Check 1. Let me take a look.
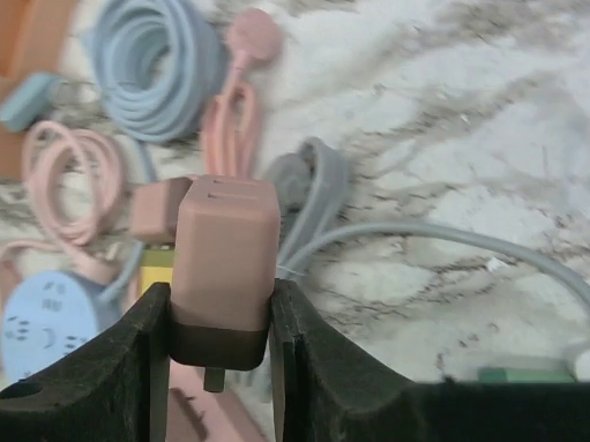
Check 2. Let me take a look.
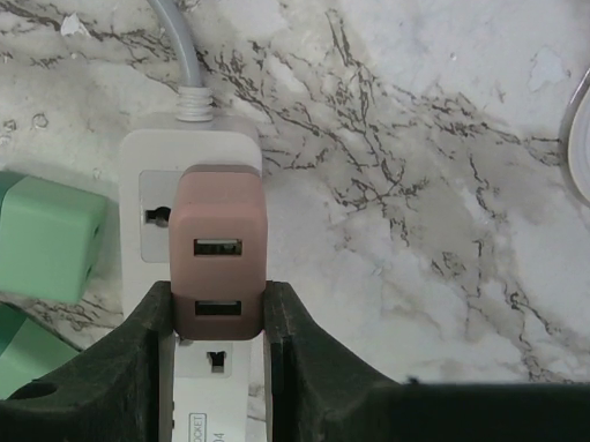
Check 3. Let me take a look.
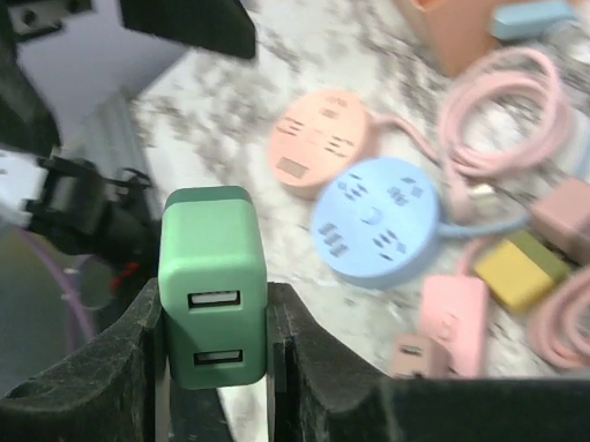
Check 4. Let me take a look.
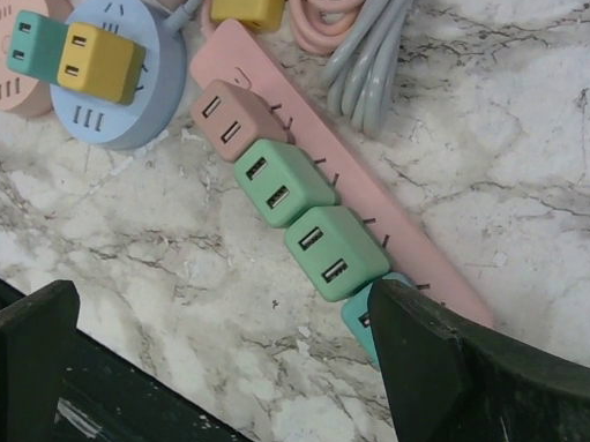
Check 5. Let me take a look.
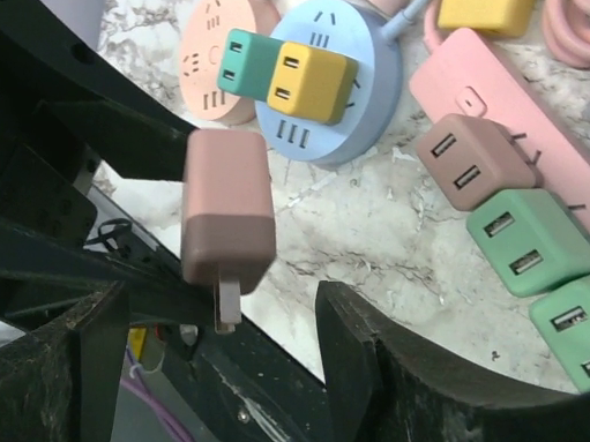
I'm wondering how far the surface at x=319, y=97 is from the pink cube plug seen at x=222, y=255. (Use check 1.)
25.5 cm
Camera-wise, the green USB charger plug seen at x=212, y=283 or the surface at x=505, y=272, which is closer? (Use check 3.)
the green USB charger plug seen at x=212, y=283
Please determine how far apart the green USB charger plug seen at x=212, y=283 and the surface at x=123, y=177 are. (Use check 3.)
56.9 cm
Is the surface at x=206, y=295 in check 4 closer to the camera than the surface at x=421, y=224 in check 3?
yes
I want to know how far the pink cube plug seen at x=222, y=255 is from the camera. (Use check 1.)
12.1 cm
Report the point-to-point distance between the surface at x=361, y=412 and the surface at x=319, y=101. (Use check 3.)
47.8 cm
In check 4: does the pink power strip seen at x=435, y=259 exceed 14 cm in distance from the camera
yes
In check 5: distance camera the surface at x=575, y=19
24.4 cm
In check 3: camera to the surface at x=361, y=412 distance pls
4.3 cm
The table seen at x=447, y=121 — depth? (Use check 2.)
20.2 cm
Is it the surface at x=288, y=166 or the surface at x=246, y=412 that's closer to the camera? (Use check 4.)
the surface at x=288, y=166
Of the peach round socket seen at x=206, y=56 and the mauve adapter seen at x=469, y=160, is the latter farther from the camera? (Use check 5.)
no
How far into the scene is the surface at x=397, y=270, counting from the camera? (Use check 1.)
32.1 cm
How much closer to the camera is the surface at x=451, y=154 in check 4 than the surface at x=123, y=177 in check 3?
36.6 cm
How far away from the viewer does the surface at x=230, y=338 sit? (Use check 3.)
11.9 cm
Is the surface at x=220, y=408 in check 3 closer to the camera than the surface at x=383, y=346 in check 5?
no
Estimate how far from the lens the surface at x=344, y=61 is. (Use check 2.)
19.0 cm
